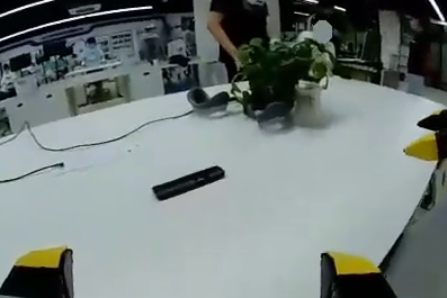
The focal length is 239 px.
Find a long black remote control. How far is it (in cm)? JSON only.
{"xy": [188, 182], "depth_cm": 45.9}
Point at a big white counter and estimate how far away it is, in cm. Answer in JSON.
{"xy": [277, 217], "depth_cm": 35.4}
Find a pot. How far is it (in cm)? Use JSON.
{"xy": [277, 75], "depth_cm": 69.6}
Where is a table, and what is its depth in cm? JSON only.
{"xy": [197, 252], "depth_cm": 30.7}
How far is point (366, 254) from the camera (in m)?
0.244
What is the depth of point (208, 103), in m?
0.833
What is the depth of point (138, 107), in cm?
105.5
